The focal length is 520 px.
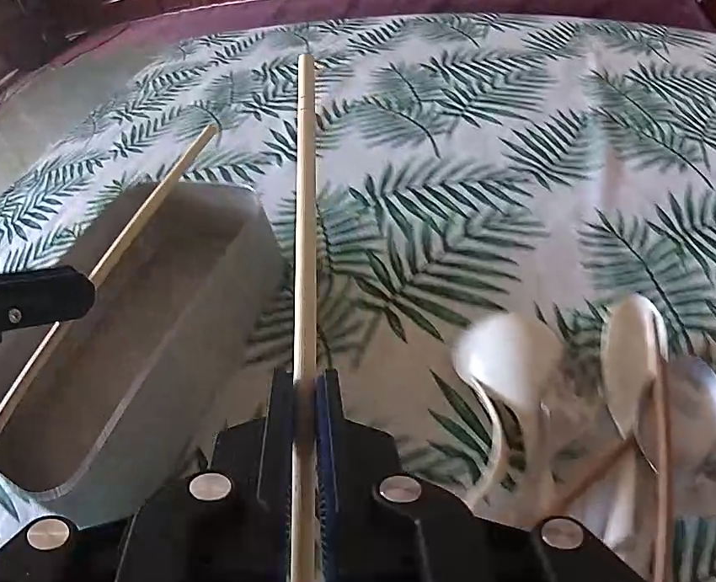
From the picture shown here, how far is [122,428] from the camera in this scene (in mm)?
199

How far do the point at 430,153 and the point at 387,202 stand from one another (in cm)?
6.3

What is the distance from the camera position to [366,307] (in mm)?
287

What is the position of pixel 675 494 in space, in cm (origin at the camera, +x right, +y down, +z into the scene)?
(13.8, 8.8, 18.0)

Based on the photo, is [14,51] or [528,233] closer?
[528,233]

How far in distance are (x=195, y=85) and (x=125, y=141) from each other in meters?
0.122

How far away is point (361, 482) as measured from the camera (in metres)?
0.087

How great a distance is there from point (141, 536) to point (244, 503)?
0.019 metres

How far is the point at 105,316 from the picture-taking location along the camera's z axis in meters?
0.316

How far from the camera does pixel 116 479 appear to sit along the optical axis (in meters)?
0.199

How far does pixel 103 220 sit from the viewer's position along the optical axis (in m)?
0.311

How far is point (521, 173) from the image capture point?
0.339 metres

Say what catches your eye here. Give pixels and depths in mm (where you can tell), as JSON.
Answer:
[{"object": "tray", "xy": [173, 329]}, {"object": "spoons", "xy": [627, 390], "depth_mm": 210}]

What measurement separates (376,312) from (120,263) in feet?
0.595

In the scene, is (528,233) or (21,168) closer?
(528,233)

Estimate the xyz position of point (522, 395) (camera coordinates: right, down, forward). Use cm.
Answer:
(7.0, 4.4, 21.0)

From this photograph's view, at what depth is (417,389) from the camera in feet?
0.807
